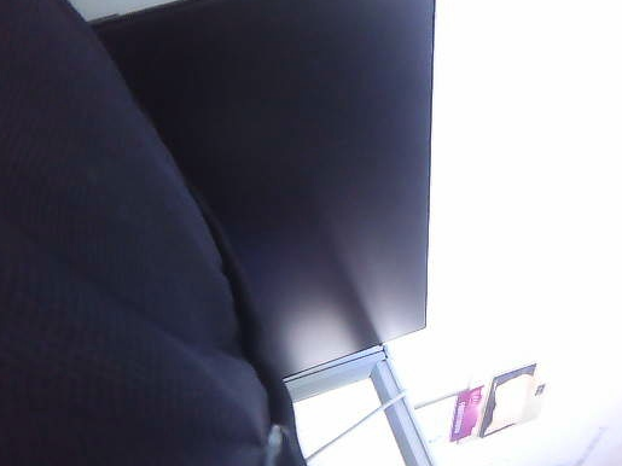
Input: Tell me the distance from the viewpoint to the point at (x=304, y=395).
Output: 37.3 in.
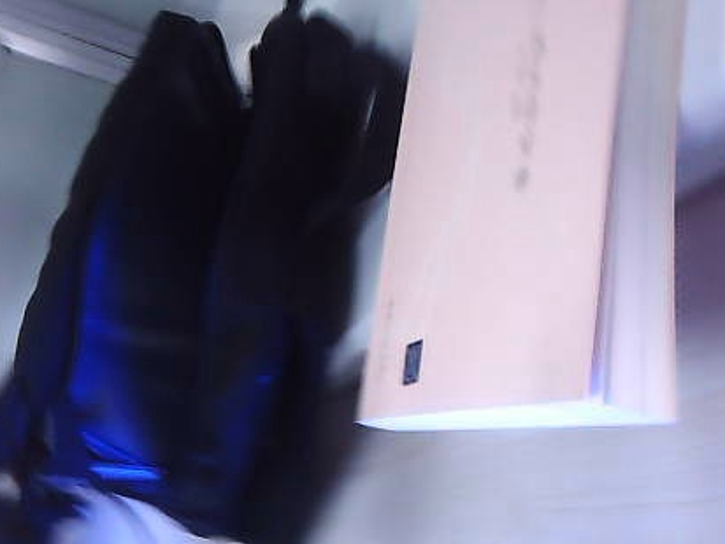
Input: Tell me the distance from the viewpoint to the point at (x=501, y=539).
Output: 13.4 in.
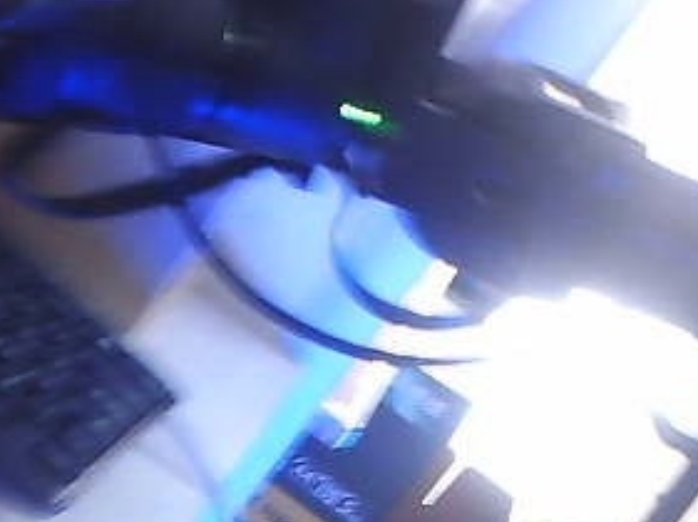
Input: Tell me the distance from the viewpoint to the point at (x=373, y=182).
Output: 13.0 in.
